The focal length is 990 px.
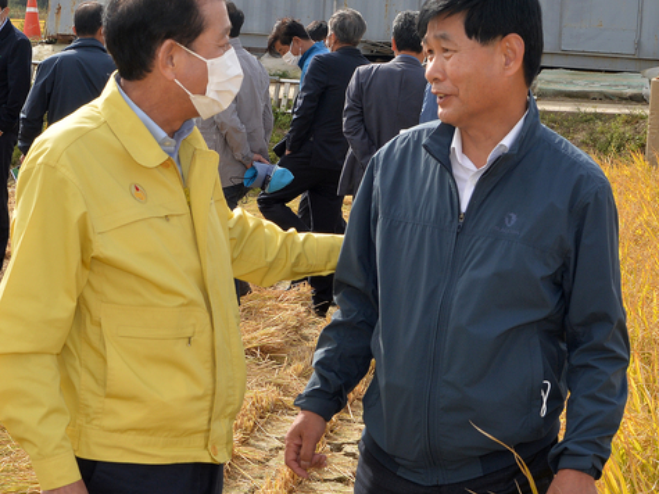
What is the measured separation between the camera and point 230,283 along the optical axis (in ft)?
8.05

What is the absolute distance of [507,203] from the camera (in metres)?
2.23

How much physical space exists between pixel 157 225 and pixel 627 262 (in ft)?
13.6

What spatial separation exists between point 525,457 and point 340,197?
524 centimetres

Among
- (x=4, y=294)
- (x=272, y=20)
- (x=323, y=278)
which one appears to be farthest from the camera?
(x=272, y=20)

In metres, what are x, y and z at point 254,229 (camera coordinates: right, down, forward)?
(-0.21, -0.05, 2.83)

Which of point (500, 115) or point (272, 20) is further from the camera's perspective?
point (272, 20)

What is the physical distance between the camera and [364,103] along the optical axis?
6.55 meters

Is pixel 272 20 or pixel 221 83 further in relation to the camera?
pixel 272 20

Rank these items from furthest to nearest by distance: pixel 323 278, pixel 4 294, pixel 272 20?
pixel 272 20
pixel 323 278
pixel 4 294

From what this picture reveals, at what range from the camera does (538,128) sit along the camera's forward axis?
2342 millimetres

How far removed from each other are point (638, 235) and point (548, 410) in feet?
14.9

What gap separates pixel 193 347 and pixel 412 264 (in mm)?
543

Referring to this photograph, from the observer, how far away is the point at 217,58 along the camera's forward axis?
2380 millimetres

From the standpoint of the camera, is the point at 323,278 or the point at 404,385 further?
the point at 323,278

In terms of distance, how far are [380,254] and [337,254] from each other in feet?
1.71

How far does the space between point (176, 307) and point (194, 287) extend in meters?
0.07

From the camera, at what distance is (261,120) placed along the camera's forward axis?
6.56m

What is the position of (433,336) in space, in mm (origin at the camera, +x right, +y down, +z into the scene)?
(236, 203, 2241)

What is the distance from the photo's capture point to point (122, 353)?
2.20 meters

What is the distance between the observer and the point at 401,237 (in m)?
2.35

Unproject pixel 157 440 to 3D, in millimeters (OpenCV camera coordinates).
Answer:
(-391, 440, 2253)

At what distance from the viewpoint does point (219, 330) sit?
91.0 inches
